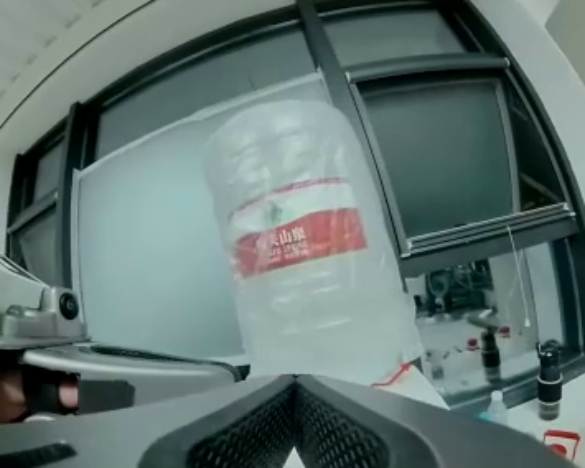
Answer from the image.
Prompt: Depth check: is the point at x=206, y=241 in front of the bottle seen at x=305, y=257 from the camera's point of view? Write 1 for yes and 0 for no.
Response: 0

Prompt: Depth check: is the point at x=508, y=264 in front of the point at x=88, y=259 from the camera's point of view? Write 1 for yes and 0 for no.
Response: 1

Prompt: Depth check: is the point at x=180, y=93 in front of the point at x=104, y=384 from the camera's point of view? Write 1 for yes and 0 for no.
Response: 0

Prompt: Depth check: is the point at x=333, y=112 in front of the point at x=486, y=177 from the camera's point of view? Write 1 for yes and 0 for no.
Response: 1

